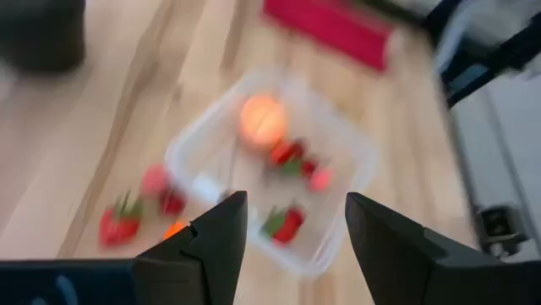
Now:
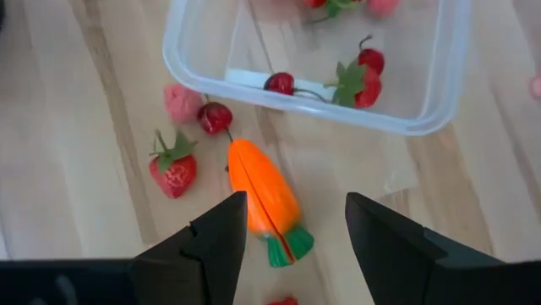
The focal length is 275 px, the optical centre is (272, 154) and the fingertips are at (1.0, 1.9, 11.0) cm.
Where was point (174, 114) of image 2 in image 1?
[146, 187]
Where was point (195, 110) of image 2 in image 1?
[162, 191]
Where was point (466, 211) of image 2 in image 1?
out of view
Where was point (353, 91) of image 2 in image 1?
[274, 229]
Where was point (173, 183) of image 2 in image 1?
[113, 233]
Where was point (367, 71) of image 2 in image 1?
[288, 220]
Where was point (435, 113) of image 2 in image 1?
[318, 263]
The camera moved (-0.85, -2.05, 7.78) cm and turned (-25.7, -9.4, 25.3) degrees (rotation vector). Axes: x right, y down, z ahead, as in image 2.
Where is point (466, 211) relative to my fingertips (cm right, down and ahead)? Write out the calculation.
In image 1: out of view, so can't triangulate
Depth by eye: about 23.2 cm
Right of the camera = (x - centre x) * depth / focal length = (466 - 272) * 23.2 / 275 = 16.4 cm
Down from the camera = (y - centre y) * depth / focal length = (211 - 154) * 23.2 / 275 = 4.8 cm
Offset = (right, down, depth) - fingertips = (16.4, 4.8, 23.2) - (1.0, 1.9, 11.0) = (15.4, 2.9, 12.2) cm
Would closing now pinch that exact spot? no
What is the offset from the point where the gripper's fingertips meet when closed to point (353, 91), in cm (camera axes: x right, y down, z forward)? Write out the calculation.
In image 1: (274, 229)
Lens distortion: small
With the camera's turn undone = (274, 229) rotated by (25.7, 9.4, -25.3) degrees = (323, 89)
Parallax in x = 323 - 353 = -30 px
Pixels from centre = 323 - 272 = 51 px
Depth = (focal length * move right - pixels from centre * move ahead) / parallax = (275 * (-0.85) - 51 * 7.78) / (-30) = (-233.75 - 396.78) / (-30) = -630.53 / (-30) = 21.0 cm
Right of the camera = (x - centre x) * depth / focal length = (353 - 272) * 21.0 / 275 = 6.2 cm
Down from the camera = (y - centre y) * depth / focal length = (91 - 154) * 21.0 / 275 = -4.8 cm
Offset = (right, down, depth) - fingertips = (6.2, -4.8, 21.0) - (1.0, 1.9, 11.0) = (5.2, -6.7, 10.0) cm
Would closing now pinch that exact spot? no
